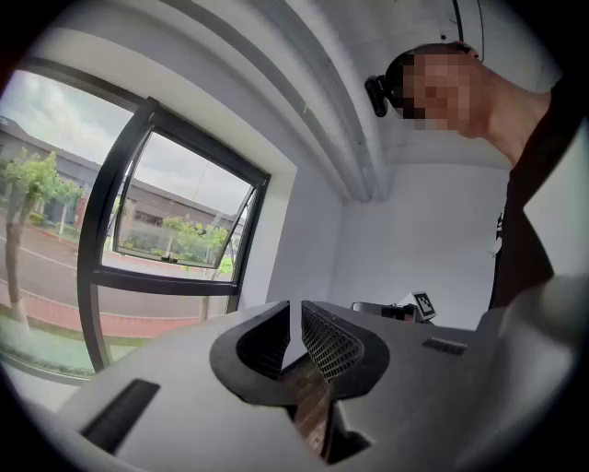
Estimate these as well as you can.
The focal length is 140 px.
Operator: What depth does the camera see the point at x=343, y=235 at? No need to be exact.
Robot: approximately 160 centimetres
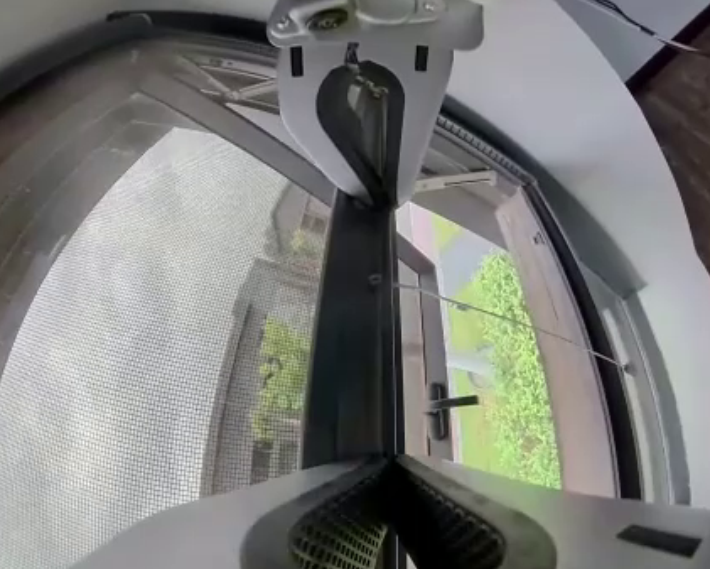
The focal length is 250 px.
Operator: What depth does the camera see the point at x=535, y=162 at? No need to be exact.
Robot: approximately 45 centimetres
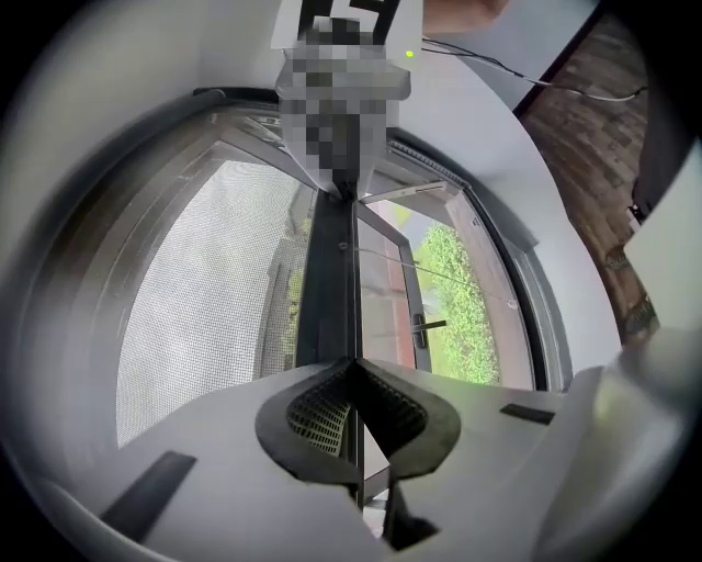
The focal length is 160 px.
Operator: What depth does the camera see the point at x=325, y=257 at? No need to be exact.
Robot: approximately 13 centimetres
